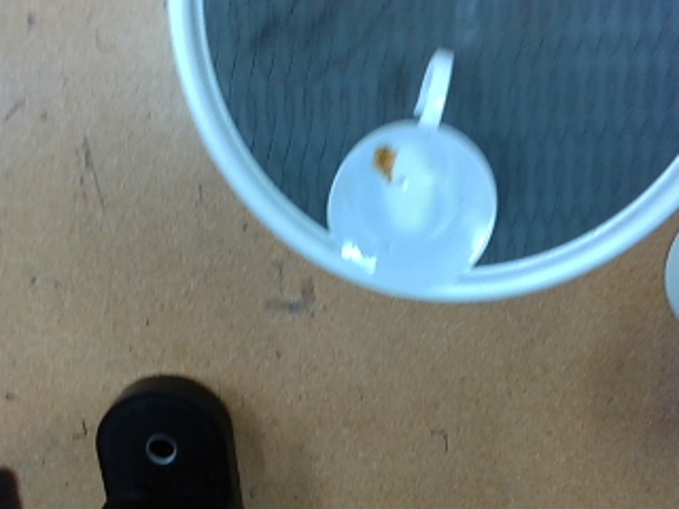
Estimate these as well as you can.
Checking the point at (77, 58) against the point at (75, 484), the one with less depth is the point at (77, 58).
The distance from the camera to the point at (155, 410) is 57.6 centimeters.
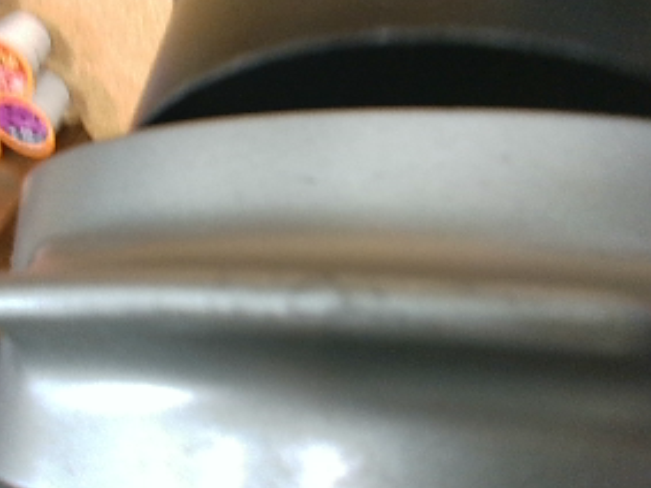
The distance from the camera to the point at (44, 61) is 52.5 centimeters.
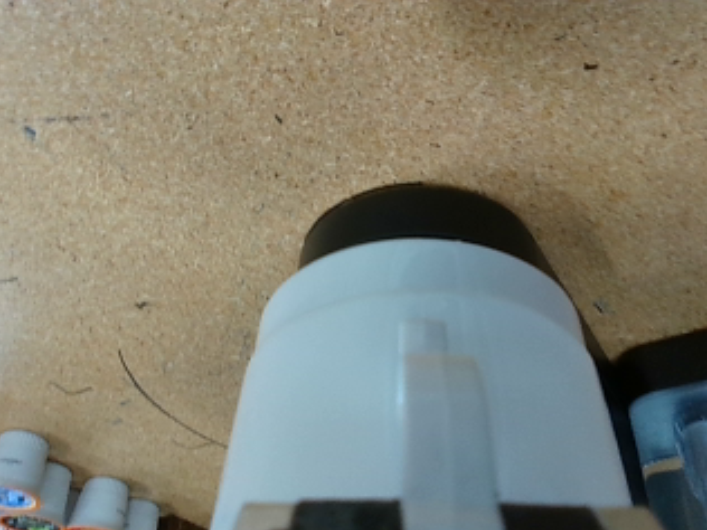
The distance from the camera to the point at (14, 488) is 48.1 centimeters.
